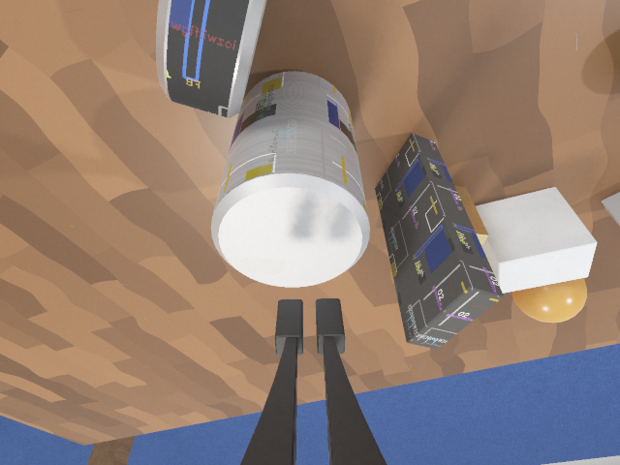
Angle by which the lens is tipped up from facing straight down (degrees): 45°
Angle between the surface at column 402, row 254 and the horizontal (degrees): 90°
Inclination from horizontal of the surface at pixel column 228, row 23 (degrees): 12°
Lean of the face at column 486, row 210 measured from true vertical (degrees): 0°
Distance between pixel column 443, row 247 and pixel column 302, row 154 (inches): 3 inches
